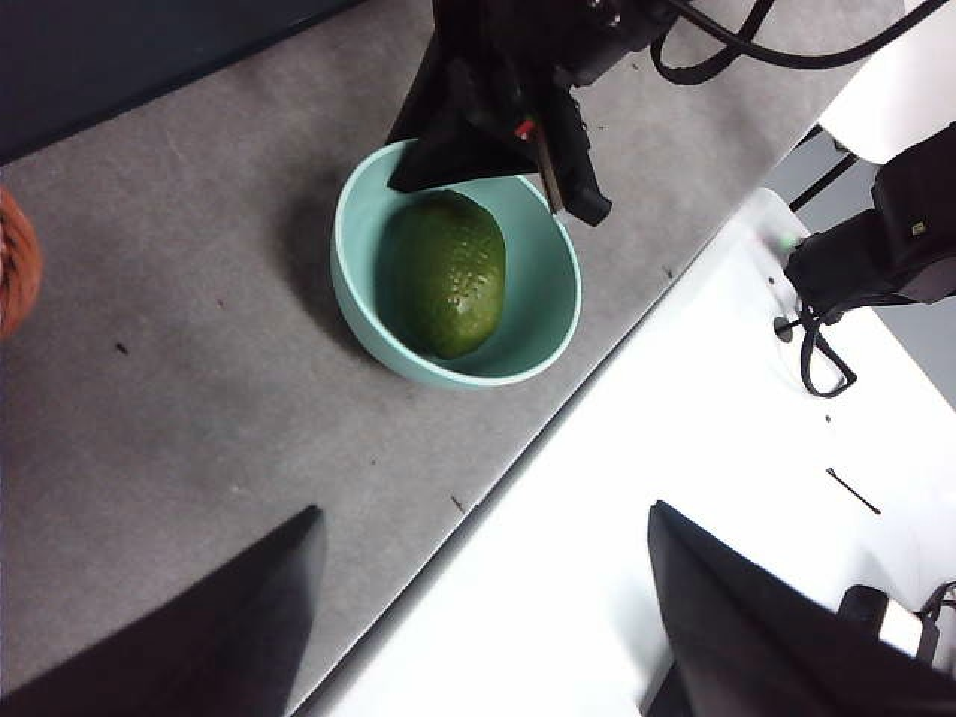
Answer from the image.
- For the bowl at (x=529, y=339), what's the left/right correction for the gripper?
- 0.018 m right
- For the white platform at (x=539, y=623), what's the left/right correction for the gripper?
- 0.023 m right
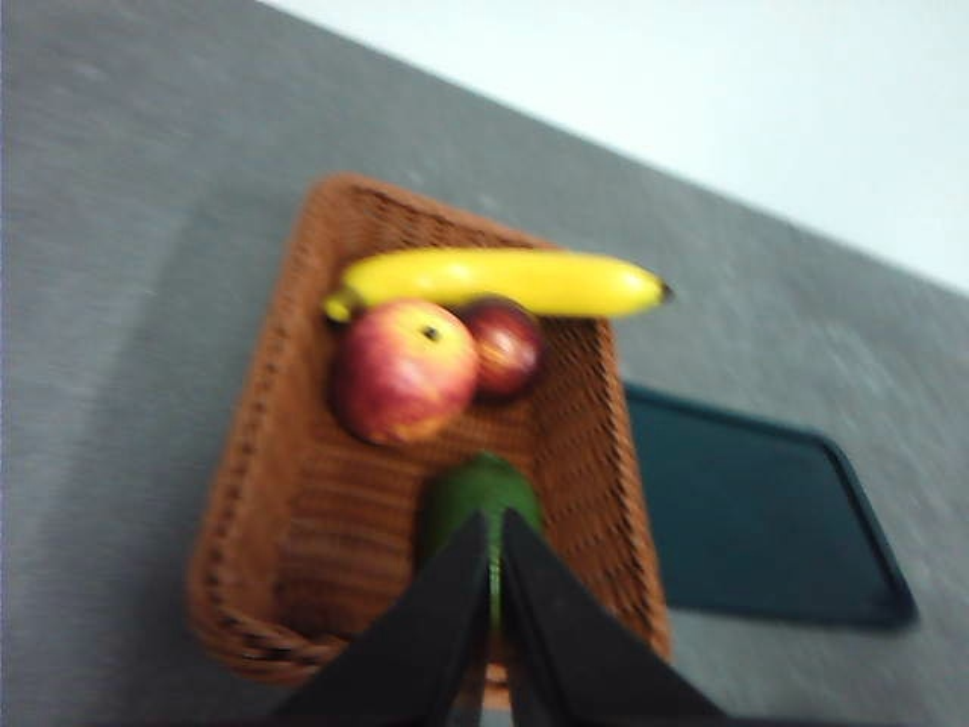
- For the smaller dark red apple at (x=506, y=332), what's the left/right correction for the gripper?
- 0.005 m right
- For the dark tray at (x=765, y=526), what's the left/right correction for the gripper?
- 0.182 m right
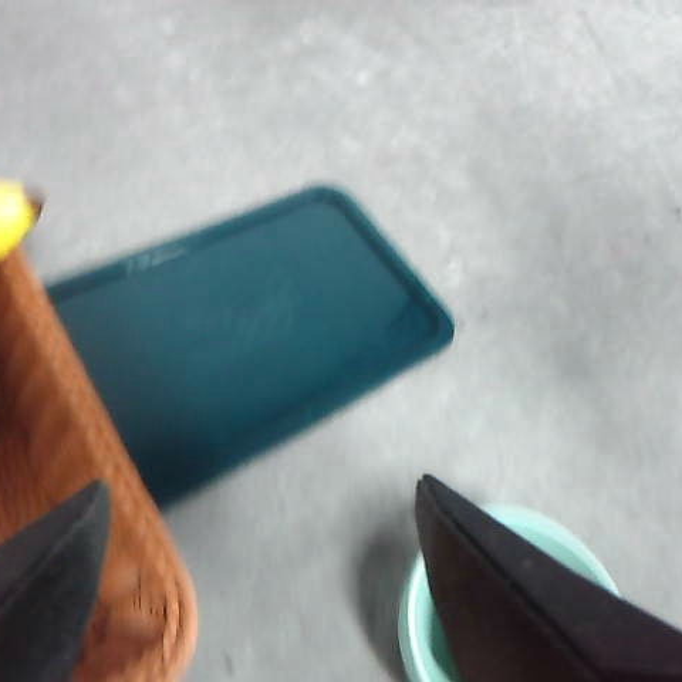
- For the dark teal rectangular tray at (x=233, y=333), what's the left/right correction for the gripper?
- 0.022 m left
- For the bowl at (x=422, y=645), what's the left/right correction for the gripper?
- 0.084 m right
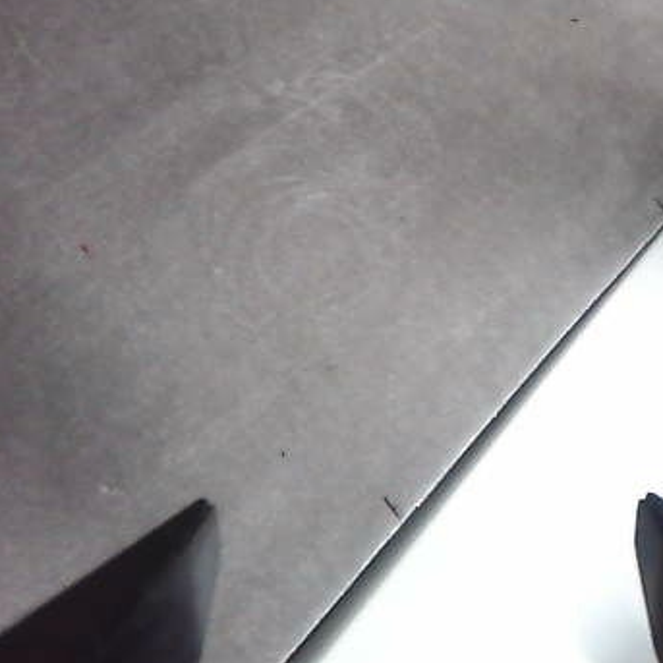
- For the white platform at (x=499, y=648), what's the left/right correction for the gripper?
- 0.025 m right
